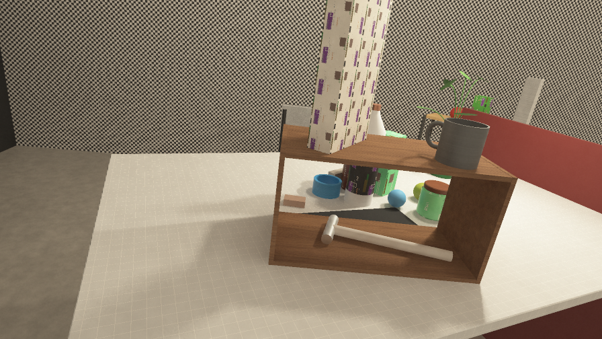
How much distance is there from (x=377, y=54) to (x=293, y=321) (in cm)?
55.9

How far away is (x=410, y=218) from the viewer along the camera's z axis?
105.6 centimetres

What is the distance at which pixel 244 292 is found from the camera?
0.667 m

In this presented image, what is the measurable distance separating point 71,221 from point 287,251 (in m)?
2.075

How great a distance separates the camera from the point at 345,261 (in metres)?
0.787

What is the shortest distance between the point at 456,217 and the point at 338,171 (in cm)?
44.4

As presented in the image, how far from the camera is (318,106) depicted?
0.681 meters

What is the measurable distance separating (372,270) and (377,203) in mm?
388

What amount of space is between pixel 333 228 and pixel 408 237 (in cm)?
21.0

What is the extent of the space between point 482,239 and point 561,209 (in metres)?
0.739

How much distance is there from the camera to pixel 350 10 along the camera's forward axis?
604mm

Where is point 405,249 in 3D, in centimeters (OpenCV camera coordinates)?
(25.1, 19.1, 84.4)

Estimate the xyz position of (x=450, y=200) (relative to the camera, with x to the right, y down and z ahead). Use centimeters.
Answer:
(39.9, 8.3, 93.8)

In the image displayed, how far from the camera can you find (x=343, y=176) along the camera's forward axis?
1.188 meters

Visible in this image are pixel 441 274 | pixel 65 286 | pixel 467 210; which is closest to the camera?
pixel 441 274

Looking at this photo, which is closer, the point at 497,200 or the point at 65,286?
the point at 497,200

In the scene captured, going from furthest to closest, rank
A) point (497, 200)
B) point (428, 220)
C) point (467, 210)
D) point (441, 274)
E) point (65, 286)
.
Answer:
point (65, 286) > point (428, 220) > point (467, 210) > point (441, 274) > point (497, 200)

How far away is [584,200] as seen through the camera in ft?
4.372

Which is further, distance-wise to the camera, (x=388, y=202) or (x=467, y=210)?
(x=388, y=202)

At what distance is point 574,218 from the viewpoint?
1208 mm

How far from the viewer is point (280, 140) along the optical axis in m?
2.440

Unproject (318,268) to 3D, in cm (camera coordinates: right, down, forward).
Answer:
(3.9, 21.4, 76.4)
